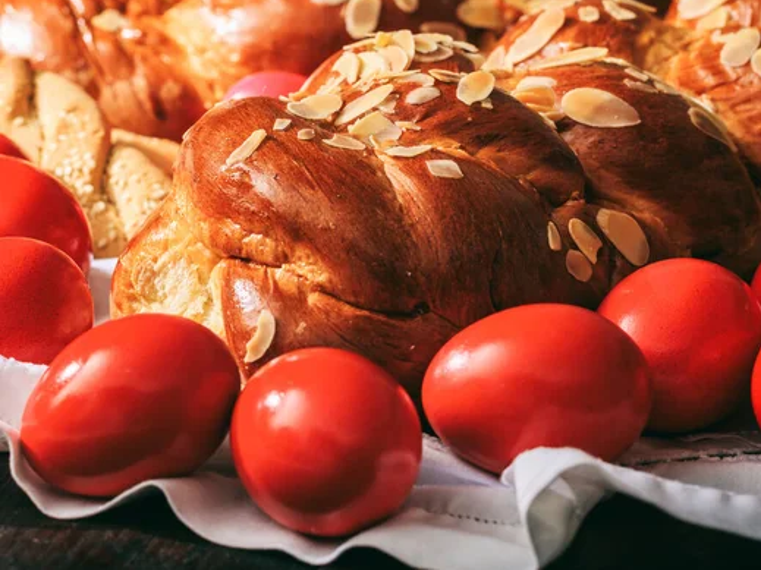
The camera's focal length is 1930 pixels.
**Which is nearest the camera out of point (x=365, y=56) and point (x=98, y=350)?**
point (x=98, y=350)

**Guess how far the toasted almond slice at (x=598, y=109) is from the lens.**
The toasted almond slice at (x=598, y=109) sits about 55.5 cm away.

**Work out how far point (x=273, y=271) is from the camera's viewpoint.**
It's roughly 50.4 cm from the lens.

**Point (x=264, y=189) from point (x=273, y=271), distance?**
2.2 cm

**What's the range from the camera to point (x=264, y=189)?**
Depth: 50.3 cm.

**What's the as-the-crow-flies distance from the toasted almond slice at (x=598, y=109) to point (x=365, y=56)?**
They're about 7.5 cm apart.

